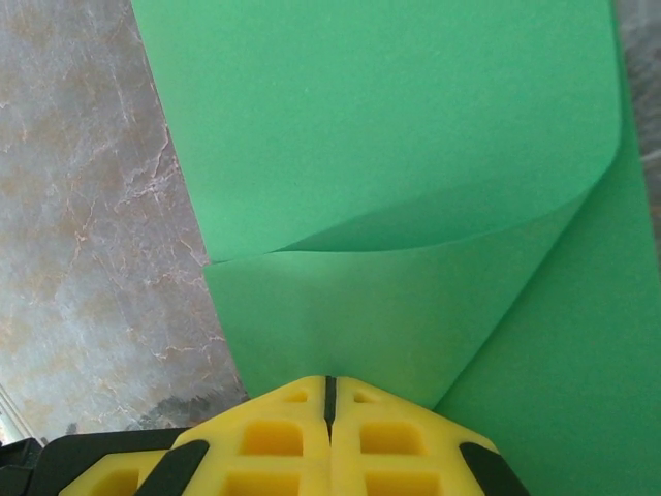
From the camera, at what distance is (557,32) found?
5.1 centimetres

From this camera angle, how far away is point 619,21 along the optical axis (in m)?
0.05

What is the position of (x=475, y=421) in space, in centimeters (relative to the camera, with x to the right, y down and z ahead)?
(2.5, 3.2, 7.2)

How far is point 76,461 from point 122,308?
8.7cm

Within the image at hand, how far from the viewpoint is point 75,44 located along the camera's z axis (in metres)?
0.14

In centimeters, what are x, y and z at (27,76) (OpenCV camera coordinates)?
(-14.0, -7.6, 18.2)

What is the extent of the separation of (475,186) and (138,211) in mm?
119

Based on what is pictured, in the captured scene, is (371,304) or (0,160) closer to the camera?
(371,304)

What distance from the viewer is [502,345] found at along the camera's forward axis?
6.6cm

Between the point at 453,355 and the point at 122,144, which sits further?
the point at 122,144

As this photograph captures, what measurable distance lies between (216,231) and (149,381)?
0.10 metres

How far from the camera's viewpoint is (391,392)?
3.20 inches

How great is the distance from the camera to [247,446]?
0.223 ft

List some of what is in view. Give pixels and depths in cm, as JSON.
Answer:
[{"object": "paper", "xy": [394, 310], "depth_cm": 7.5}]

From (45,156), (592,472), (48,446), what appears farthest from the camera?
(45,156)

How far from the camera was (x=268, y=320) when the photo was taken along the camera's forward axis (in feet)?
0.33

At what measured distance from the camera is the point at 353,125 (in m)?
0.07

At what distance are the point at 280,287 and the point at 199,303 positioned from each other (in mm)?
45
